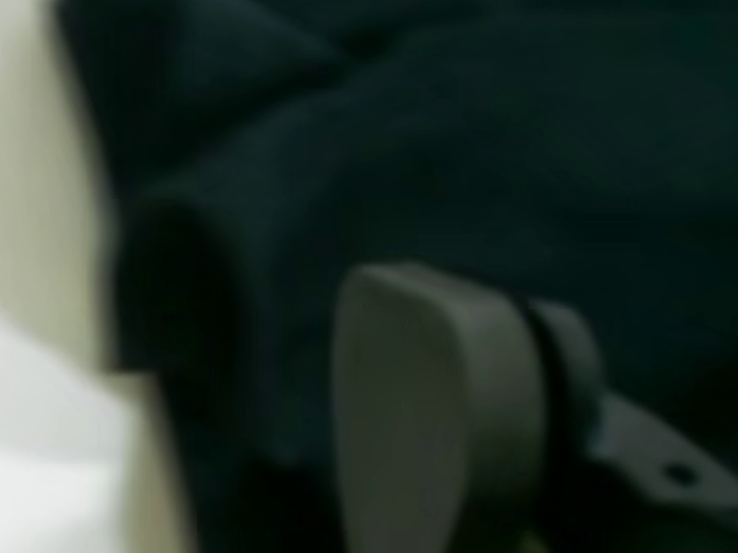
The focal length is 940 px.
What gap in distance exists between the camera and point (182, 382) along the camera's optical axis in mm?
173

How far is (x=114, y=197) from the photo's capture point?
0.168m

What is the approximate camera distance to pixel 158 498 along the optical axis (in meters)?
0.177

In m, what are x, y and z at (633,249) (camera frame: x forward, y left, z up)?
(0.189, -0.045, 0.004)

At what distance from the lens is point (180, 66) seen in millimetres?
169

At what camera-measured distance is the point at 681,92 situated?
210 millimetres

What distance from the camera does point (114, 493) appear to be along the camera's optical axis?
0.567 feet

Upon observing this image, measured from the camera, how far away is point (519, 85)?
0.622 ft

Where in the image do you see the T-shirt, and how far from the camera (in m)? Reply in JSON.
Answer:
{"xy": [711, 102], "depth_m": 0.213}

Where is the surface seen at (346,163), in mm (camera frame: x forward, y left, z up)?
(168, 5, 19)

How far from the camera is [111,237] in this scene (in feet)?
0.551
